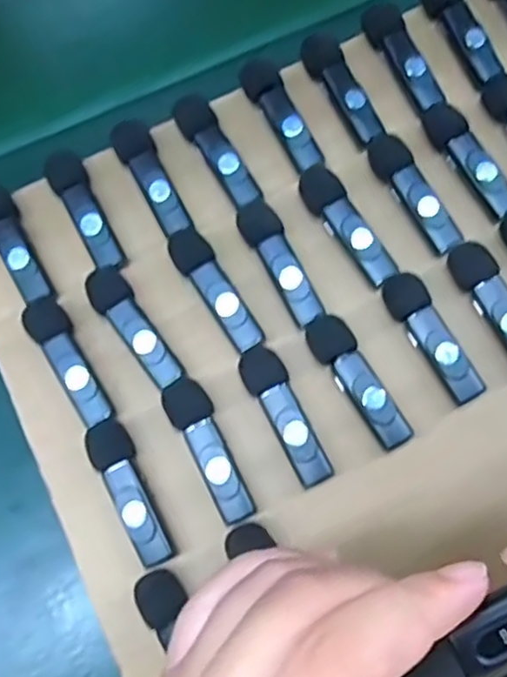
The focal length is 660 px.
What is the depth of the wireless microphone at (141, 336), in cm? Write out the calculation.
Opposite edges: (94, 271), (170, 385)
Actual size parallel to the image plane ≈ 6.4 cm
Apparent size = √((170 - 94)² + (385 - 271)²) = 137 px
Depth = focal length · actual size / apparent size = 660 · 6.4 / 137 = 30.8 cm
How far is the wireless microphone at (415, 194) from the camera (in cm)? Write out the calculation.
Opposite edges: (376, 137), (448, 251)
Actual size parallel to the image plane ≈ 6.4 cm
Apparent size = √((448 - 376)² + (251 - 137)²) = 135 px
Depth = focal length · actual size / apparent size = 660 · 6.4 / 135 = 31.3 cm
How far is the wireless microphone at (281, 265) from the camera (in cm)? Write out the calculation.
Opposite edges: (246, 205), (315, 318)
Actual size parallel to the image plane ≈ 6.3 cm
Apparent size = √((315 - 246)² + (318 - 205)²) = 132 px
Depth = focal length · actual size / apparent size = 660 · 6.3 / 132 = 31.5 cm
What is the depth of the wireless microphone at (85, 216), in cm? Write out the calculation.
Opposite edges: (57, 150), (116, 267)
Actual size parallel to the image plane ≈ 6.4 cm
Apparent size = √((116 - 57)² + (267 - 150)²) = 131 px
Depth = focal length · actual size / apparent size = 660 · 6.4 / 131 = 32.2 cm
